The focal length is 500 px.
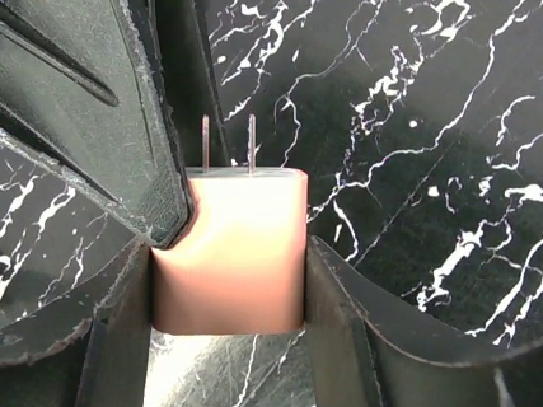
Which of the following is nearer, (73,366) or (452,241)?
(73,366)

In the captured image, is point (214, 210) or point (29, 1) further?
point (214, 210)

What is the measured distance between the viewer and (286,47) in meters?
0.377

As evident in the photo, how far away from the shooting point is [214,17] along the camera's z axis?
1.320 ft

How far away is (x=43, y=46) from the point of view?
0.105 metres

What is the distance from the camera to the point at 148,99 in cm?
10.5

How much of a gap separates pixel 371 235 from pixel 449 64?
131 millimetres

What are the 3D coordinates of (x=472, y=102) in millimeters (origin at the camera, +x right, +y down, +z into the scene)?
(131, -66, 332)

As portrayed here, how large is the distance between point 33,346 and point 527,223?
297mm

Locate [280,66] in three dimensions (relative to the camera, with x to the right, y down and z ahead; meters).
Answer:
(0.006, -0.103, 0.373)

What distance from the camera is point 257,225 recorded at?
126mm

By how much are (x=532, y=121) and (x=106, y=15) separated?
0.968 ft

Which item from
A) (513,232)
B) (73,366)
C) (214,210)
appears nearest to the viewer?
(73,366)

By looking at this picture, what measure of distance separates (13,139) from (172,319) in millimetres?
59

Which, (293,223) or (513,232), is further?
(513,232)

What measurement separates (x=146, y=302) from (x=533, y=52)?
0.316 m

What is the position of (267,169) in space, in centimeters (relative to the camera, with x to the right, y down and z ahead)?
(-0.1, -1.0, 14.3)

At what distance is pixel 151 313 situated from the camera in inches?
5.09

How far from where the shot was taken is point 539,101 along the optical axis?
12.70 inches

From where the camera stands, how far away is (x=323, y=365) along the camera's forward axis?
0.116m

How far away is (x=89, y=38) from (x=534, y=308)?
0.278 meters

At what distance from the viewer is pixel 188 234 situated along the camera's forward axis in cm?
12.4

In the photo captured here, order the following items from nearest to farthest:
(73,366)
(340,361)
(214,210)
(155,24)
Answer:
(73,366) → (340,361) → (214,210) → (155,24)
